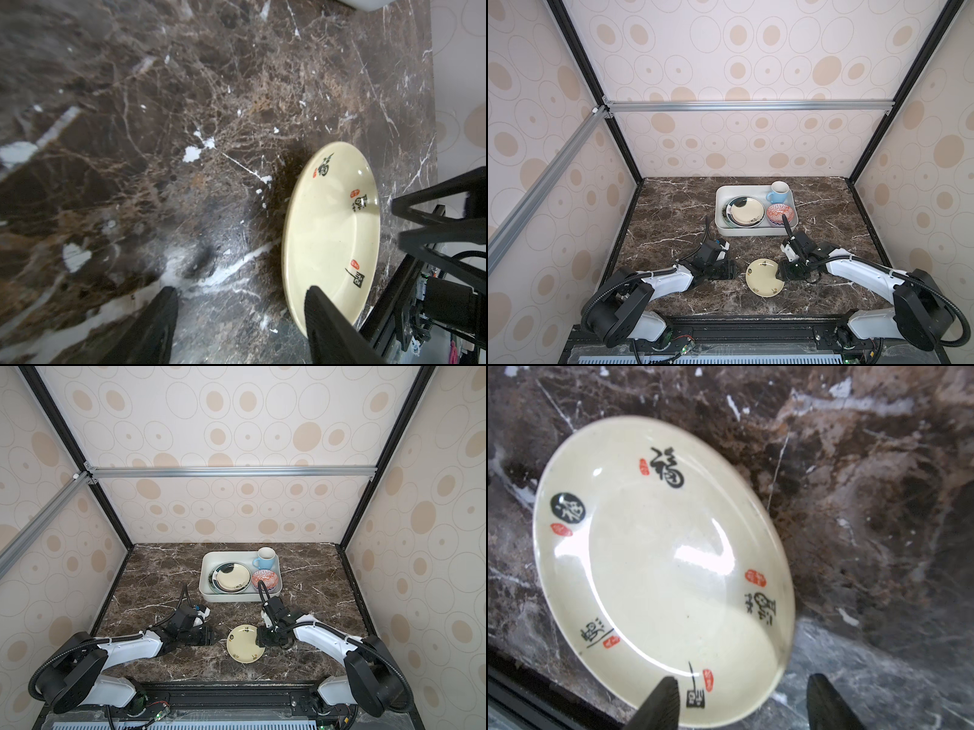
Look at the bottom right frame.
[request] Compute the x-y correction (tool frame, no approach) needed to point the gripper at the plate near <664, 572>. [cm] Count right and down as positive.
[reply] [-4.1, -1.5]
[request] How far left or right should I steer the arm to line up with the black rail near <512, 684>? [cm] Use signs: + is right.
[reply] -21.8
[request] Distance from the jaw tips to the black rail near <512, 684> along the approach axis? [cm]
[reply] 9.9
